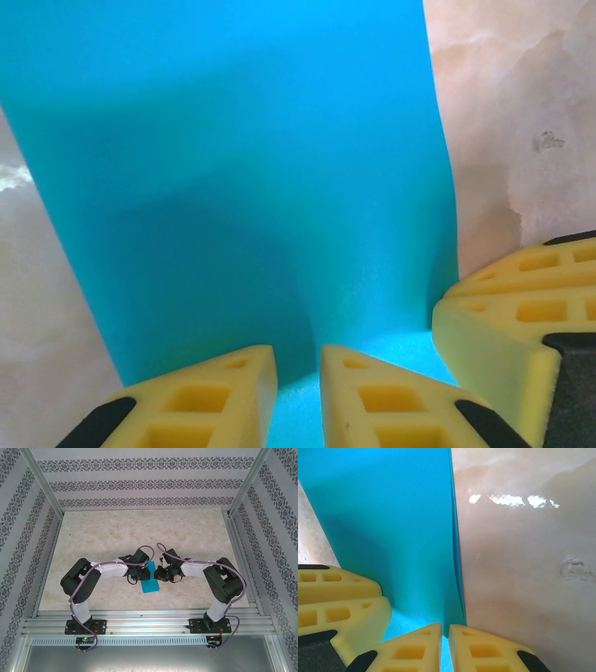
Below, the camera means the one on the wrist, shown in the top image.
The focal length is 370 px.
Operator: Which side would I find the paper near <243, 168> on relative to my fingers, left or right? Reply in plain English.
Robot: left
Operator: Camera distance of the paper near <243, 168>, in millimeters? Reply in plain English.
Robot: It's 79 millimetres away.
